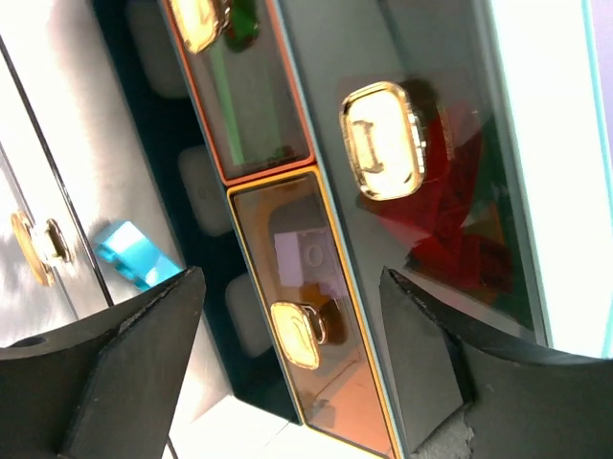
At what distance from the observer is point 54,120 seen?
0.23m

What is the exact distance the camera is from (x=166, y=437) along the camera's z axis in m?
0.10

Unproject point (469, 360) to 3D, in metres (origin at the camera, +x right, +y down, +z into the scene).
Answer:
(0.029, 0.023, 0.067)

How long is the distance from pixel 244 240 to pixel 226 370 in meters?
0.13

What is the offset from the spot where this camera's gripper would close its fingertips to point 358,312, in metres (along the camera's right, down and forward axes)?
(0.030, 0.019, 0.023)

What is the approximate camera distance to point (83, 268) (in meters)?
0.23

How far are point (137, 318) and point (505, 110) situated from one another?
117 millimetres

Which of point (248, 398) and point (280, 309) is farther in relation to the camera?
point (248, 398)

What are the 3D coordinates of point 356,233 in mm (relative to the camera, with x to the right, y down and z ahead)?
(21, -1, 160)

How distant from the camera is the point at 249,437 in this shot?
245mm

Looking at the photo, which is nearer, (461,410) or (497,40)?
(461,410)

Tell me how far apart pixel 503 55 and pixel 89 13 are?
259 millimetres

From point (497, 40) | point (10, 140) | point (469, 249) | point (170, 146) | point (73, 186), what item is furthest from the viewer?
point (170, 146)

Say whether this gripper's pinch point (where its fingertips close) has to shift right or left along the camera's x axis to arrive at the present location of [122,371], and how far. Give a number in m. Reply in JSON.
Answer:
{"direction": "left", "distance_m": 0.032}

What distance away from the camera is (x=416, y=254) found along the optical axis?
143mm

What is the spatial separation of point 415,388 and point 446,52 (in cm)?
9.8

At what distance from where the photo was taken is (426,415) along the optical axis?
0.08 m

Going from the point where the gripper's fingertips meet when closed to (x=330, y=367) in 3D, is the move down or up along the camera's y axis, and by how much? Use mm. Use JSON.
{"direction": "down", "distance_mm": 55}

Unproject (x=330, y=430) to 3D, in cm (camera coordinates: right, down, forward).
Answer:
(1.4, 11.6, 22.1)

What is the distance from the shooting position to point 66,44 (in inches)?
9.17

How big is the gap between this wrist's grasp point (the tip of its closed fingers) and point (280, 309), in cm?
4.9

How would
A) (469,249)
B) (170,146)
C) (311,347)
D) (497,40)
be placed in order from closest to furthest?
(497,40) < (469,249) < (311,347) < (170,146)

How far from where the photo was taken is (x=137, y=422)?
8.6 cm

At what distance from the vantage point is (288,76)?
0.16 metres

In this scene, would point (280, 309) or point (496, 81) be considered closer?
point (496, 81)

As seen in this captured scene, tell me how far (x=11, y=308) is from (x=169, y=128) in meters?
0.15

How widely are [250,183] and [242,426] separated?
17.4 cm
